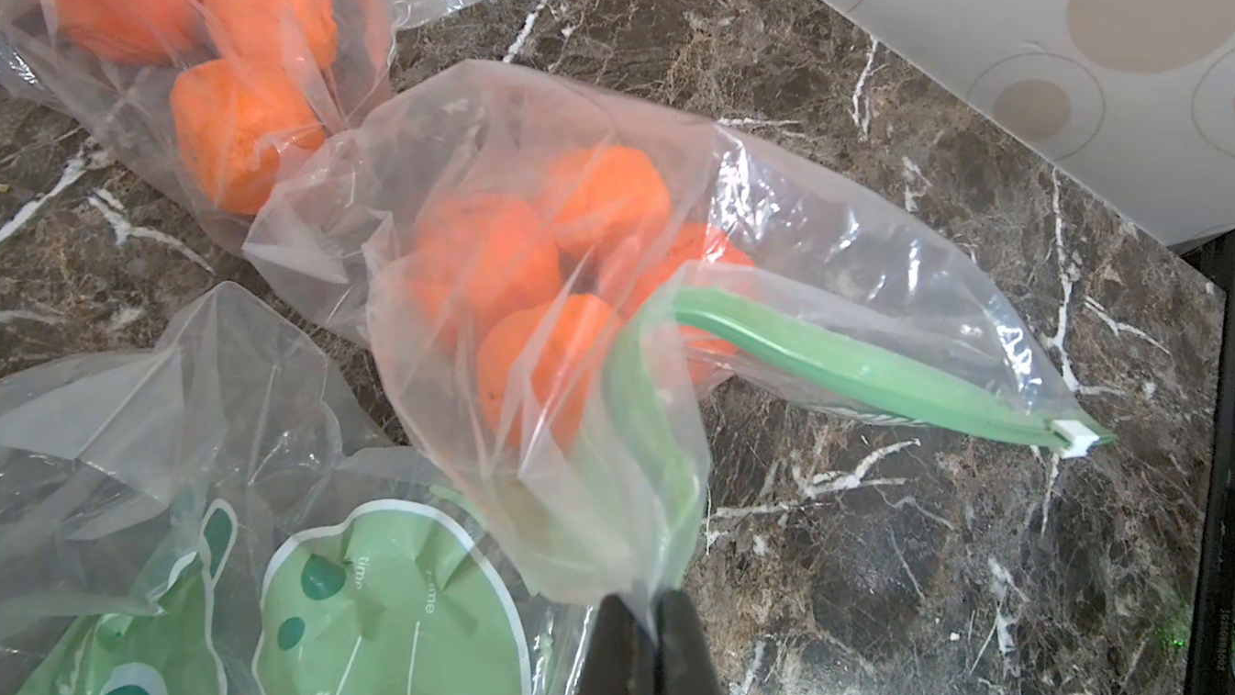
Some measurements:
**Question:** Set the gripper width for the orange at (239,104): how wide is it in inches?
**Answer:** 2.3 in

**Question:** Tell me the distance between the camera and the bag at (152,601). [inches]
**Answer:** 8.7 in

